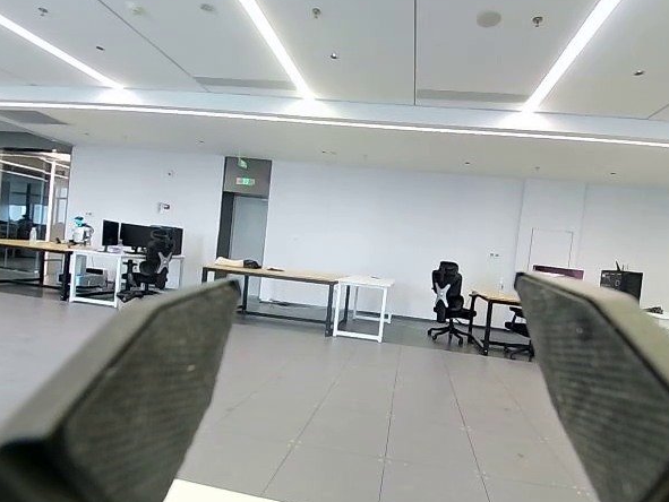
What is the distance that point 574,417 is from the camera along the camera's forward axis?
64 millimetres

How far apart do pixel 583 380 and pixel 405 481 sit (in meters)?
1.709

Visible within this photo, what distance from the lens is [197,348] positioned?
0.074 meters

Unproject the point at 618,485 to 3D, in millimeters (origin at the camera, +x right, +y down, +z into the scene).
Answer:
(48, 40, 52)

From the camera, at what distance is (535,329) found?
0.260ft

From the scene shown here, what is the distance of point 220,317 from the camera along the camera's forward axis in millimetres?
83

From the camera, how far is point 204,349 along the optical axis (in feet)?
0.251

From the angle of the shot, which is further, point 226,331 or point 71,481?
point 226,331

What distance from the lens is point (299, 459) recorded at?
1.533 metres

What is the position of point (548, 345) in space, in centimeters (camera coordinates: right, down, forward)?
(4.8, 2.1, 7.3)

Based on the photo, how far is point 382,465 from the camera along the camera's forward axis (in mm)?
1533

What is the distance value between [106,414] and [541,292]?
87 mm

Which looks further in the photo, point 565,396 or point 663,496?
point 565,396

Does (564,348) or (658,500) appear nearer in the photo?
(658,500)

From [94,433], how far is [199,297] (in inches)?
1.18

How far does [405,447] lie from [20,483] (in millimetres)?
1953

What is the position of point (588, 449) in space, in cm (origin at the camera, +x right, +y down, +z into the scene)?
(4.8, 3.8, 6.0)

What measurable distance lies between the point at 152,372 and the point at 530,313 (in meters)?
0.084

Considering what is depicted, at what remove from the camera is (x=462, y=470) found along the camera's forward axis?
1.528 meters

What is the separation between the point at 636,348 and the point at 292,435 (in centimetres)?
193.1

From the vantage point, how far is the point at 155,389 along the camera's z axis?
0.207ft
